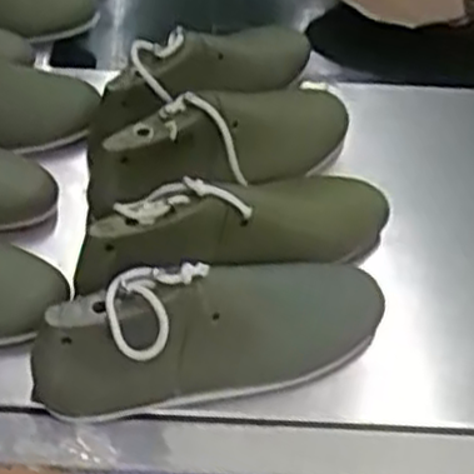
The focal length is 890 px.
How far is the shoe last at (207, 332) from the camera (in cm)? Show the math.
Edge pixels: (31, 359), (385, 299)
Real span: about 25.3 cm
Span in the image = sqrt((385 - 31)^2 + (359 - 299)^2) = 359 px
Depth = focal length * real span / span in the image = 890 * 25.3 / 359 = 62.7 cm
